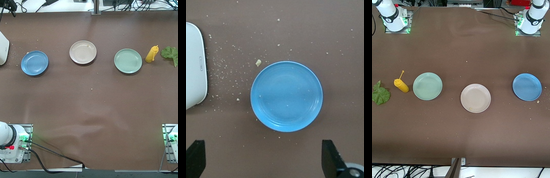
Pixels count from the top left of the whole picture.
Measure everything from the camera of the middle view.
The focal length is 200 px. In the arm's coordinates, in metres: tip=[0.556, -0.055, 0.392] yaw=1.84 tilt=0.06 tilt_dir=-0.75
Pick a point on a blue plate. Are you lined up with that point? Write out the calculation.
Blue plate: at (287, 95)
Where the gripper would land: (279, 74)
Offset right in the picture: about 0.020 m
Offset up in the picture: about -0.058 m
Picture right, in the arm's axes = (cos(yaw), sin(yaw)) = (cos(1.84), sin(1.84)) = (-0.266, 0.964)
Picture up, in the arm's axes = (-sin(yaw), cos(yaw)) = (-0.964, -0.266)
Move = offset right * picture right + offset up * picture up = 0.020 * (-0.266, 0.964) + (-0.058) * (-0.964, -0.266) = (0.051, 0.035) m
Goal = tip + move = (0.556, -0.055) + (0.051, 0.035) = (0.607, -0.020) m
Length of the move = sqrt(0.051^2 + 0.035^2) = 0.062 m
Lined up (within 0.02 m)? 0.062 >= 0.02, so no
